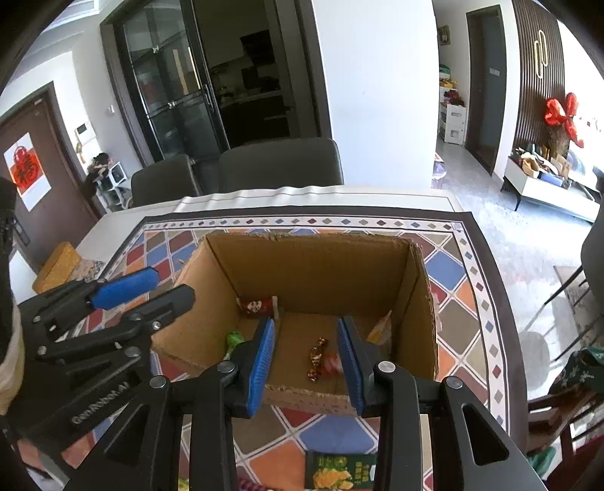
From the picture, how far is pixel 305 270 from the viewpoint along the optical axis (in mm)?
257

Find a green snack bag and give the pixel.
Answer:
(342, 472)

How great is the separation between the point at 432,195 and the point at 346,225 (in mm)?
252

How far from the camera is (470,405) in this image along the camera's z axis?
52 millimetres

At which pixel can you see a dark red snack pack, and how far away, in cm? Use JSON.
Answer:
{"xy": [259, 305], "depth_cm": 31.0}

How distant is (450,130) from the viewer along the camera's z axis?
7.847 ft

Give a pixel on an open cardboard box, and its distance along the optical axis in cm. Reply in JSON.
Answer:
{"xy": [313, 264], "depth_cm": 24.8}

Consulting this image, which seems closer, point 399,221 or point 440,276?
point 440,276

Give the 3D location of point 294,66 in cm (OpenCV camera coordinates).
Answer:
(-6.5, -112.7, 100.9)

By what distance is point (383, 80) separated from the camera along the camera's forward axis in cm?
85.3

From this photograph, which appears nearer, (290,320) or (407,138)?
(290,320)

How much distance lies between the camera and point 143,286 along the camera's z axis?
14.3 centimetres

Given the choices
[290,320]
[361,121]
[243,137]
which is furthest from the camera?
[243,137]

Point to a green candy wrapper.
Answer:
[233, 340]

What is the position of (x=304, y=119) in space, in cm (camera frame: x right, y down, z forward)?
(-0.9, -88.0, 127.3)

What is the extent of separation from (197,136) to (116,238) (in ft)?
3.726

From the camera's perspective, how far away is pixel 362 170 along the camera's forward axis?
127.3 centimetres

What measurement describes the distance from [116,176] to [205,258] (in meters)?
2.112

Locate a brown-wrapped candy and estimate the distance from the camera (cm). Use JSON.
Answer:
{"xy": [316, 357], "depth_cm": 27.3}

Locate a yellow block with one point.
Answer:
(57, 264)

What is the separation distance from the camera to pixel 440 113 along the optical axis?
2491 mm

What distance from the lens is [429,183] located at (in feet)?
4.041

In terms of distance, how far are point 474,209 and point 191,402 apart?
2104mm
